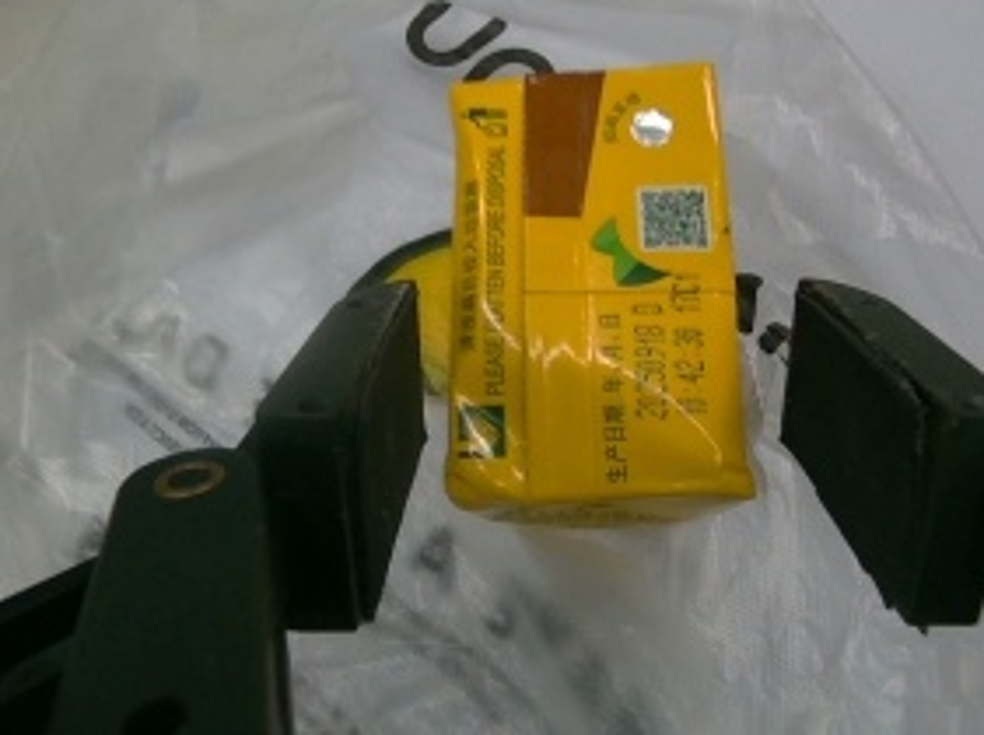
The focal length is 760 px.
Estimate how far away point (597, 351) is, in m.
0.102
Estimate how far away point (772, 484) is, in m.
0.191
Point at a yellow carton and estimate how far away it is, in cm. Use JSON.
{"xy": [597, 414], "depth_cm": 10.1}
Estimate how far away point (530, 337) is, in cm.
10.3
